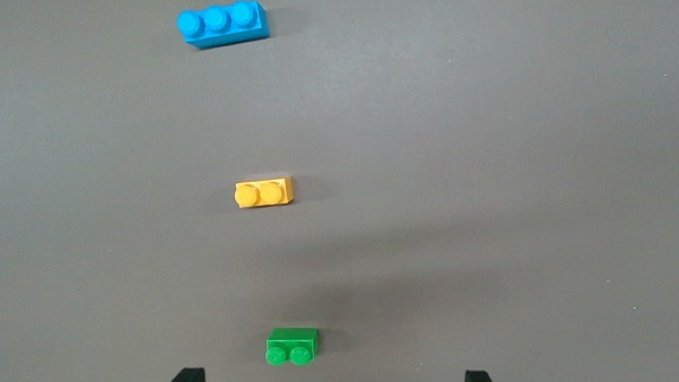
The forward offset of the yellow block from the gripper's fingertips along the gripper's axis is 0.379 meters.
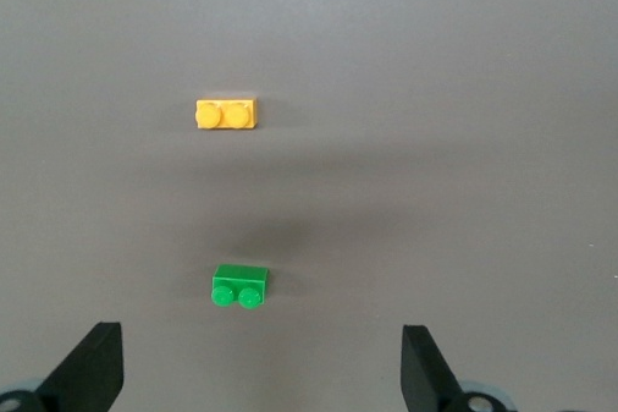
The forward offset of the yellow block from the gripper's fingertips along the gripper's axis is 0.357 meters.
